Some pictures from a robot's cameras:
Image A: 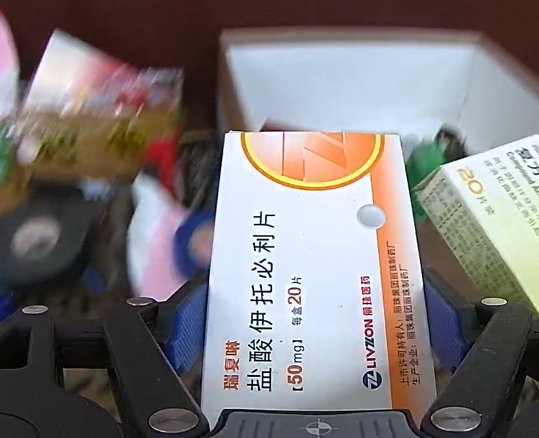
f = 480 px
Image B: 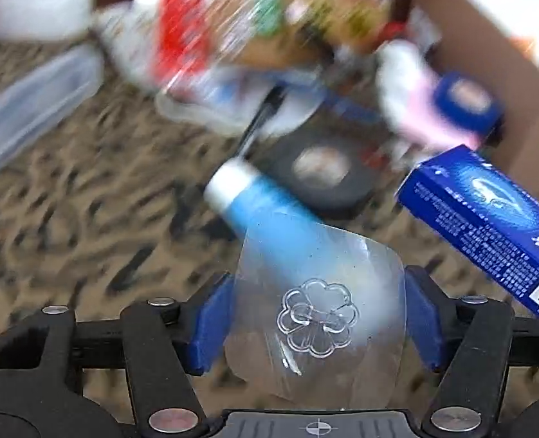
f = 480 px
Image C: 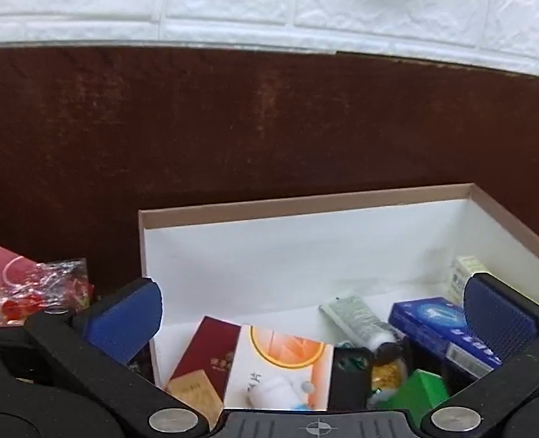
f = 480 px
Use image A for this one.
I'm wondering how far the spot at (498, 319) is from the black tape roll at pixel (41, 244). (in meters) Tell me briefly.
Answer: About 0.305 m, straight-line.
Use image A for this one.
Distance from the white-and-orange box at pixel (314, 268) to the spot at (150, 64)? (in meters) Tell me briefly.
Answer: Best guess: 0.369 m.
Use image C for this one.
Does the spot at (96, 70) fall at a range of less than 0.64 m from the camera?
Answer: yep
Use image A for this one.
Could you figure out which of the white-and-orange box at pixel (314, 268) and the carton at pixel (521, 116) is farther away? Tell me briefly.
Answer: the carton
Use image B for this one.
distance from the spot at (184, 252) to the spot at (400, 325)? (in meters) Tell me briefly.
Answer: Around 0.189 m, point to point.
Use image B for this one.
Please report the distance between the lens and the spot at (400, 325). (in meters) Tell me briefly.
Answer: It's roughly 0.119 m from the lens.
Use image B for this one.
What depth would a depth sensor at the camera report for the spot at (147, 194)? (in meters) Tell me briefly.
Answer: Around 0.318 m.
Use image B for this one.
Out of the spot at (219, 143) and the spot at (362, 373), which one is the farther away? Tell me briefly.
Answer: The spot at (219, 143) is further.
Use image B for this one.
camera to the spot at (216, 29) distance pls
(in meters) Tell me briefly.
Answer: Somewhere near 0.340 m.
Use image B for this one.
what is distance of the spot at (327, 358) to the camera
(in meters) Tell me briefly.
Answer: About 0.125 m.
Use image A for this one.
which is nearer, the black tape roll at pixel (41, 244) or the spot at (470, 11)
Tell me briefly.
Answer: The black tape roll at pixel (41, 244) sits closer.
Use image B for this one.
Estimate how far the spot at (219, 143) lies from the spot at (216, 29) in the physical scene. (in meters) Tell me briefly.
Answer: Around 0.087 m.
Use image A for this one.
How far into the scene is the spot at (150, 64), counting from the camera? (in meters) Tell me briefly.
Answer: Its depth is about 0.444 m.
